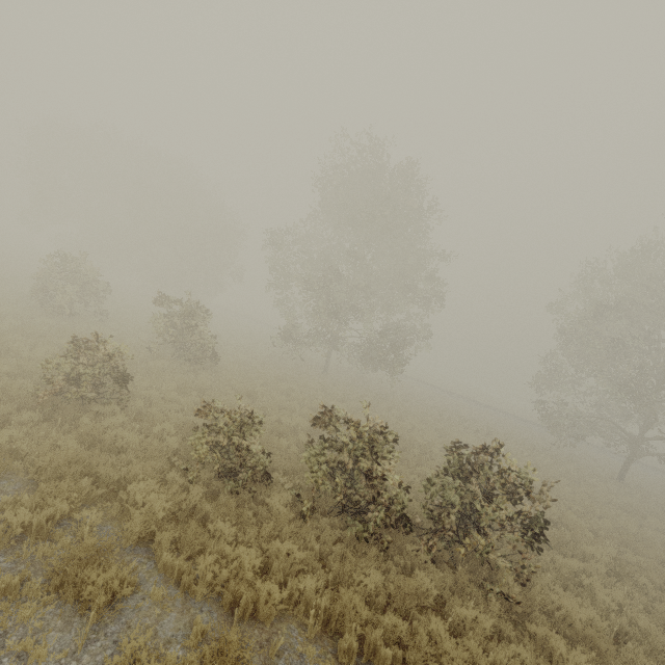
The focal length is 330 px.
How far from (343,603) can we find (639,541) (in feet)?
44.6

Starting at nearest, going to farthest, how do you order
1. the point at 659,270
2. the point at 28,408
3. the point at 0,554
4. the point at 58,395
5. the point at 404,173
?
the point at 0,554 → the point at 28,408 → the point at 58,395 → the point at 404,173 → the point at 659,270

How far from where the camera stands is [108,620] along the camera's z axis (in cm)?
430

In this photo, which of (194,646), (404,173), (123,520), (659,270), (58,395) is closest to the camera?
(194,646)

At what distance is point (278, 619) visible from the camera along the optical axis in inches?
204

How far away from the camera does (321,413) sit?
766cm

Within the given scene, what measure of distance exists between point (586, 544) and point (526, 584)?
4969mm

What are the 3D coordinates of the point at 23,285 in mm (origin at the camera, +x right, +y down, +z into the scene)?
(-19538, -2988, 21016)

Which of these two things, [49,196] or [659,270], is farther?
[49,196]

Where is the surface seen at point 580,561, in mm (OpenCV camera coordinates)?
(7476, 6912, 10031)

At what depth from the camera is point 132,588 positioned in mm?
4328

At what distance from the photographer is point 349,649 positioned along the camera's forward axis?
194 inches

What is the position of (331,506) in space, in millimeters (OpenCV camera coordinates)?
(-13, 4384, 8375)

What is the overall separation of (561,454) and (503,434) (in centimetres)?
563

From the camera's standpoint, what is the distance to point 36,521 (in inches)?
197

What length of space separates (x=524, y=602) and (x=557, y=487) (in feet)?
39.0

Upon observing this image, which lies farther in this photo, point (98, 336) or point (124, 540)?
point (98, 336)

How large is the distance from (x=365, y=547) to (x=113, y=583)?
4.90 metres

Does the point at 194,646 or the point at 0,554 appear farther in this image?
the point at 0,554

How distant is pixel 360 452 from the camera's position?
688 cm

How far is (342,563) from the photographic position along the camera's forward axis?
21.2ft
